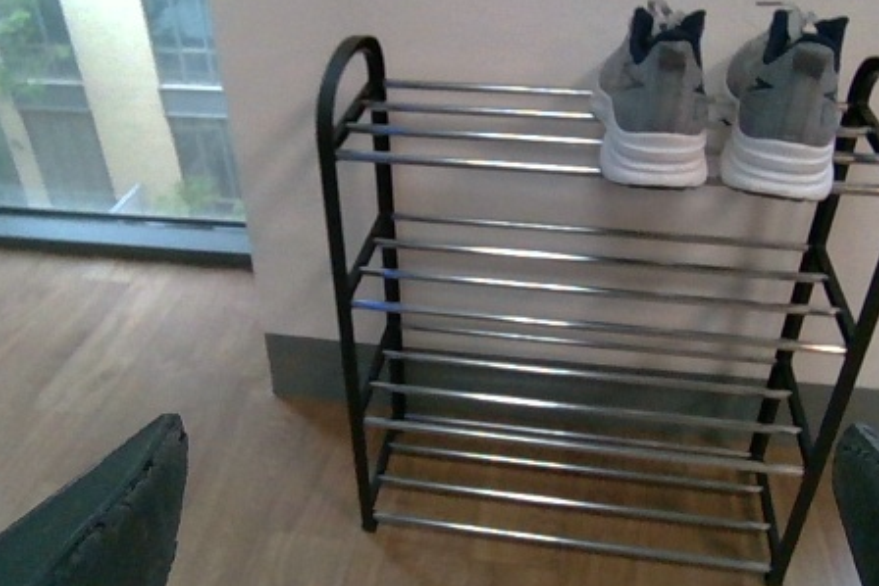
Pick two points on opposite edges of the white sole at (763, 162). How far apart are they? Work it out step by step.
Actual size ≈ 8.4 cm
Edge pixels: (723, 155), (833, 176)
Size in pixels = √((833 - 723)² + (176 - 155)²) = 112 px
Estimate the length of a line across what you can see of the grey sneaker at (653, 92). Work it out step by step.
Actual size ≈ 9.8 cm
Edge pixels: (593, 91), (705, 94)
Size in pixels = √((705 - 593)² + (94 - 91)²) = 112 px
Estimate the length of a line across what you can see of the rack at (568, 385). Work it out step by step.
Actual size ≈ 50.4 cm
Edge pixels: (335, 303), (876, 324)
Size in pixels = √((876 - 335)² + (324 - 303)²) = 541 px
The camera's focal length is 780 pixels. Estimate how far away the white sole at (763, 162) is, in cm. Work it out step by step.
Depth = focal length · actual size / size in pixels = 780 · 8.4 / 112 = 58.5 cm
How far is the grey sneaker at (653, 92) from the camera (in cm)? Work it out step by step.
Depth = focal length · actual size / size in pixels = 780 · 9.8 / 112 = 68.3 cm
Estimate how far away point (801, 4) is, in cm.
71.9
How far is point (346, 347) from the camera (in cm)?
83.5
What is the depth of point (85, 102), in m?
1.426
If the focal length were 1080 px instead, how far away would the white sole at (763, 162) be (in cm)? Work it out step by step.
Depth = focal length · actual size / size in pixels = 1080 · 8.4 / 112 = 81.0 cm
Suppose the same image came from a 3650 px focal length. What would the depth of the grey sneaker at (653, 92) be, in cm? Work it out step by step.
Depth = focal length · actual size / size in pixels = 3650 · 9.8 / 112 = 319.4 cm
